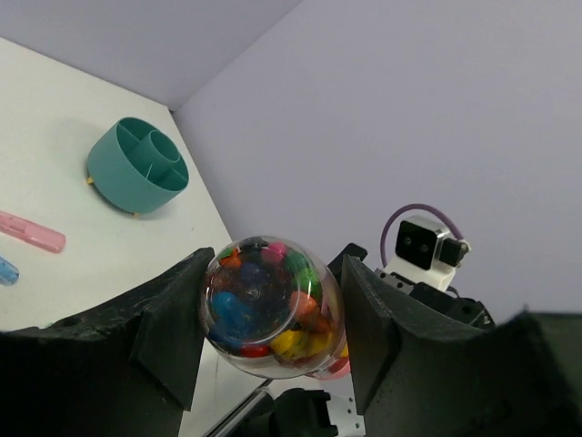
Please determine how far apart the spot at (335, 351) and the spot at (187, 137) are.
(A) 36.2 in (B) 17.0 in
A
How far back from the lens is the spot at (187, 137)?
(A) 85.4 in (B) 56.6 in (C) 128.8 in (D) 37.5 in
D
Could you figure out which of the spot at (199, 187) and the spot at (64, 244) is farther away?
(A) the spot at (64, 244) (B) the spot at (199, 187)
B
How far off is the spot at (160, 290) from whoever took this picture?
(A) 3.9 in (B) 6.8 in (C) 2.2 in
A
